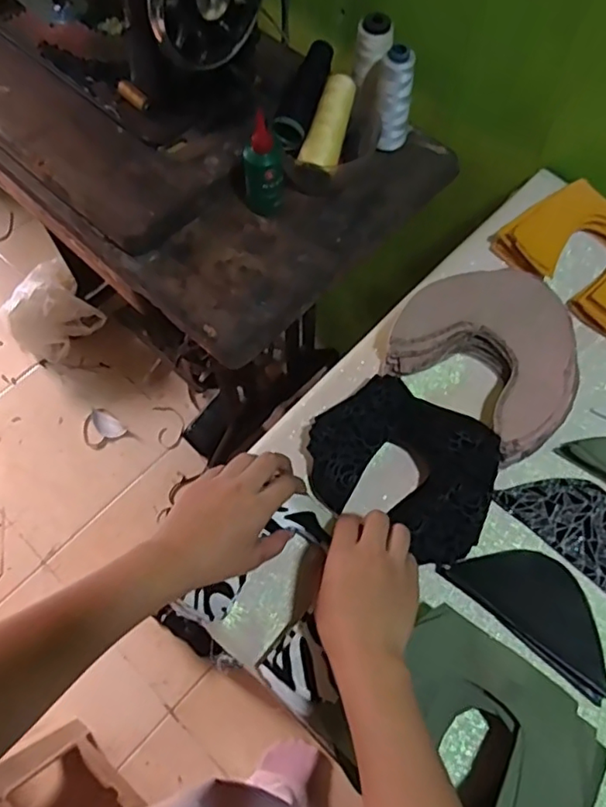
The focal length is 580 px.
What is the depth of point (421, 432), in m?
0.499
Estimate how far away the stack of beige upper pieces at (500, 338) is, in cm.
55.5
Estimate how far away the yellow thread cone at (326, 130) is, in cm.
64.7
